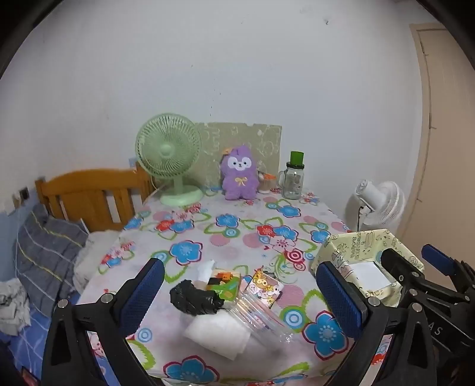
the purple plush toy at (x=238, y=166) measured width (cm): 12.5
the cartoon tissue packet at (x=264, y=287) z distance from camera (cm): 26.2
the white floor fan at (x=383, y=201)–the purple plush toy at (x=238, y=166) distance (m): 0.710
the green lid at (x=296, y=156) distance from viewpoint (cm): 63.7
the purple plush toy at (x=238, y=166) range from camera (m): 0.669
